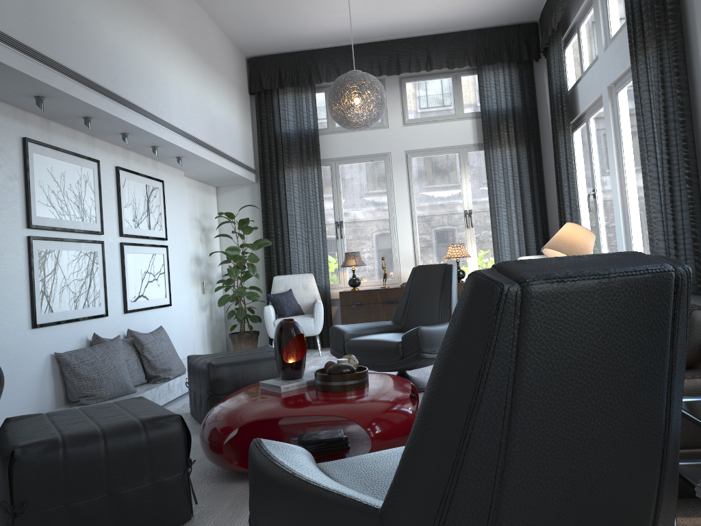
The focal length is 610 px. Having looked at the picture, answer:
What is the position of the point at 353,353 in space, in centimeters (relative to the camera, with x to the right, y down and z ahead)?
(2, 76, 403)

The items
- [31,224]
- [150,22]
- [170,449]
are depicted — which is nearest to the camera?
[170,449]

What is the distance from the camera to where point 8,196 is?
3303mm

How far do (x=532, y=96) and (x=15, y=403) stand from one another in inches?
215

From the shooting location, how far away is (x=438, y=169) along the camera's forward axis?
6.66 metres

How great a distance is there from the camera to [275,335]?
112 inches

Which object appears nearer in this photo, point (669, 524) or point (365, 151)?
point (669, 524)

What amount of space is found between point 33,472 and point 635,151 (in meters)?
4.18

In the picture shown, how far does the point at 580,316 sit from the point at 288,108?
20.3ft

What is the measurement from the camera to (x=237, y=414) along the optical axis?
97.4 inches

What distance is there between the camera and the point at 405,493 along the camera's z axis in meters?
0.94

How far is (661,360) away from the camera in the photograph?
929 mm

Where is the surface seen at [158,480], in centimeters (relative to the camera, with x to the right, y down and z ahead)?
(-64, 80, 202)

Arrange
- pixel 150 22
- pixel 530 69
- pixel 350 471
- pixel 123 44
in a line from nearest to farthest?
1. pixel 350 471
2. pixel 123 44
3. pixel 150 22
4. pixel 530 69

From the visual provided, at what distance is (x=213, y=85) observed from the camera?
5.68 meters

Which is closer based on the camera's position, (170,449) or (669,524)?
(669,524)

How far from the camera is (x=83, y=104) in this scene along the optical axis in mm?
3477

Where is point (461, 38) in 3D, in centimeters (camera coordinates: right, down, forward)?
(119, -214, 650)

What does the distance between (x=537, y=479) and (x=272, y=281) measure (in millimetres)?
5956

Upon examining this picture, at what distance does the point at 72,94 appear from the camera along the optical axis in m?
3.31

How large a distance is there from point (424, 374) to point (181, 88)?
2.95 m

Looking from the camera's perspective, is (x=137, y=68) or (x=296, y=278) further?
(x=296, y=278)

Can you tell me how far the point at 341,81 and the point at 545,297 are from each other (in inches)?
177
